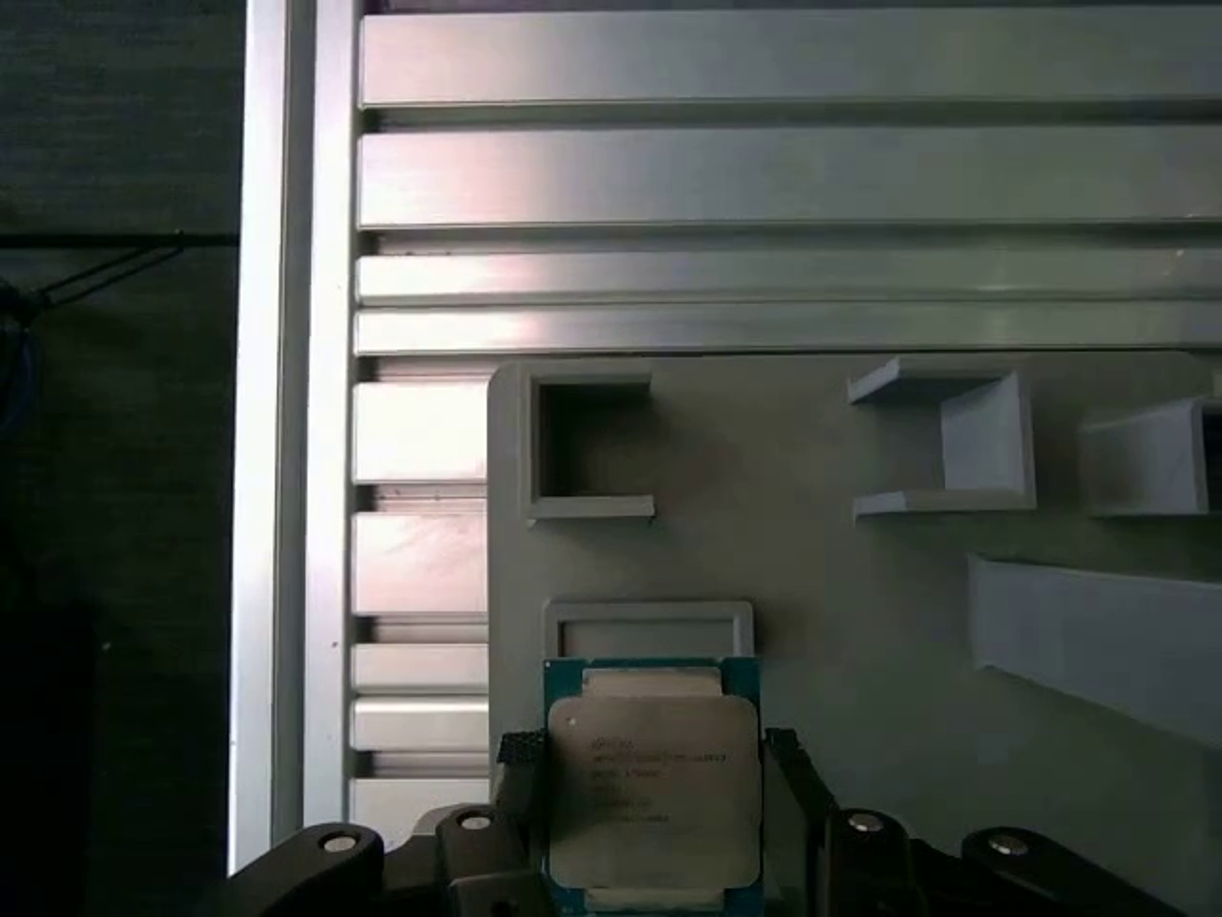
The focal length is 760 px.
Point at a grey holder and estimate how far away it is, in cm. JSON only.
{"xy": [982, 405], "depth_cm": 20.0}
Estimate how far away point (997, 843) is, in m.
0.109
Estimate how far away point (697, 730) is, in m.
0.152
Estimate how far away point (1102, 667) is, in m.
0.165
